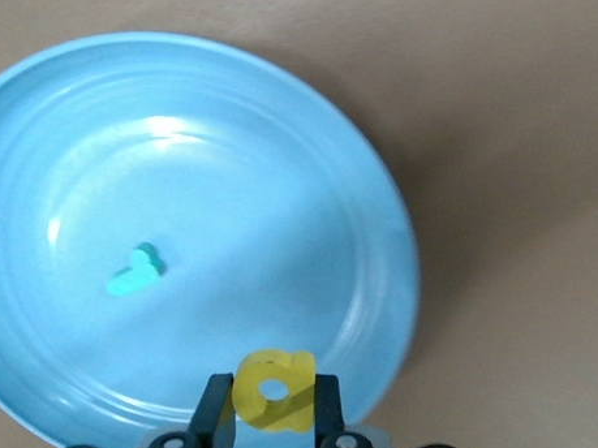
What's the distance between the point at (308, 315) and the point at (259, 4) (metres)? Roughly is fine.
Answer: 0.13 metres
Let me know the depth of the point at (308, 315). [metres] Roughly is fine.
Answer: 0.22 metres
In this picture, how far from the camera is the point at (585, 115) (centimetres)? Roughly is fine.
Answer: 20 centimetres
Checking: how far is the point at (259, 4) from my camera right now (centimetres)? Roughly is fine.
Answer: 19 centimetres
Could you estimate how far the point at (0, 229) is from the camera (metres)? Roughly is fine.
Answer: 0.21 metres
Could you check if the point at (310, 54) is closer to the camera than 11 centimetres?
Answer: no
